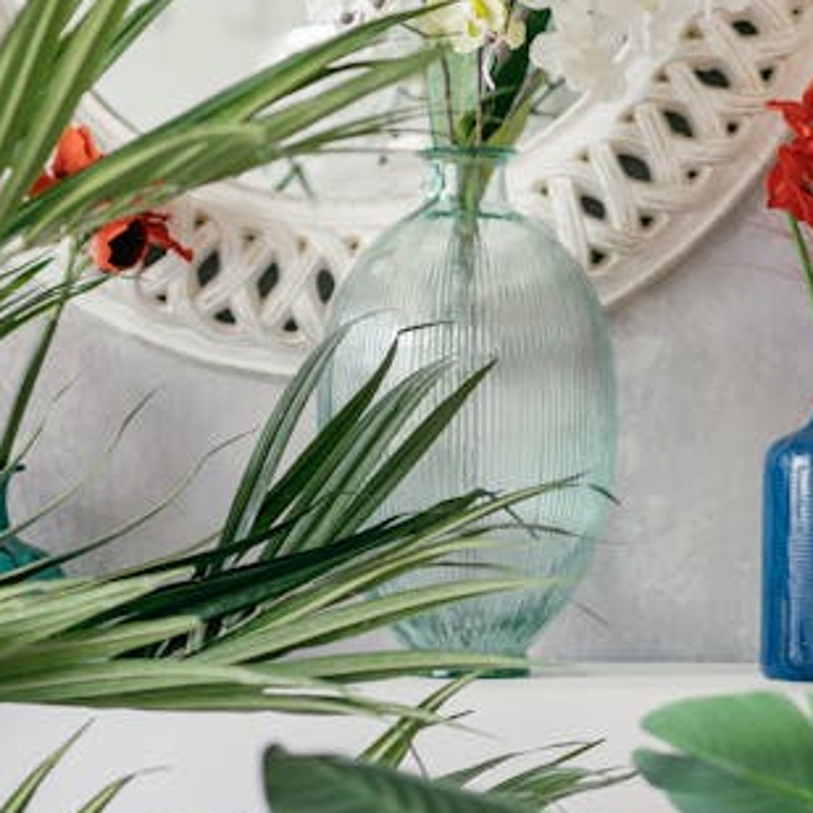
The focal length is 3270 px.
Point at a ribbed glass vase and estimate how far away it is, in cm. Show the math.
Position in the image: (514, 409)
Edge pixels: (445, 151), (524, 651)
Span in the image = sqrt((524 - 445)**2 + (651 - 151)**2) = 506 px
Actual span ~ 39.1 cm
Depth = focal length * actual span / span in the image = 3270 * 39.1 / 506 = 252.7 cm
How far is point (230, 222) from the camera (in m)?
2.69
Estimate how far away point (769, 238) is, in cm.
272.6
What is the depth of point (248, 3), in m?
2.72
